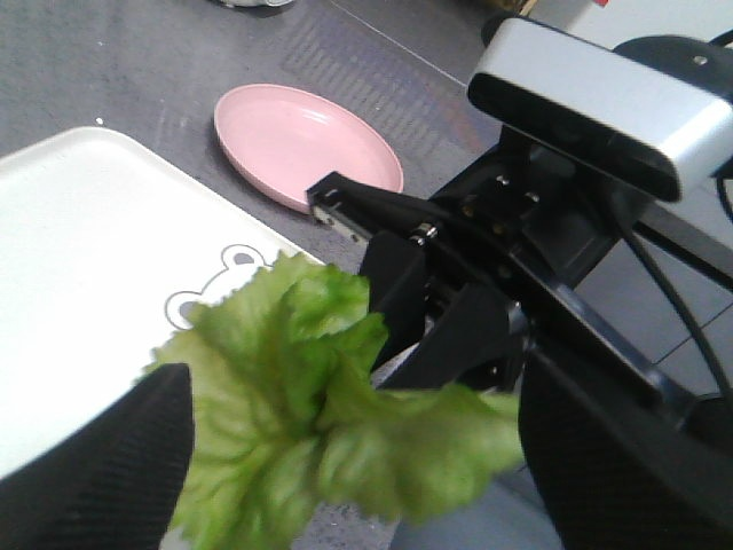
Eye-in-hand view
> What depth does the camera see pixel (54, 393) at in centimeters?
32.1
> does pixel (182, 25) exceed 90 cm in distance from the camera
Write 1 for yes and 0 for no.
0
> Depth to pixel (93, 450), please. Report lengths in centimeters.
8.1
> Can you estimate how far pixel (268, 172) is from pixel (462, 424) in centimeters?
42.8
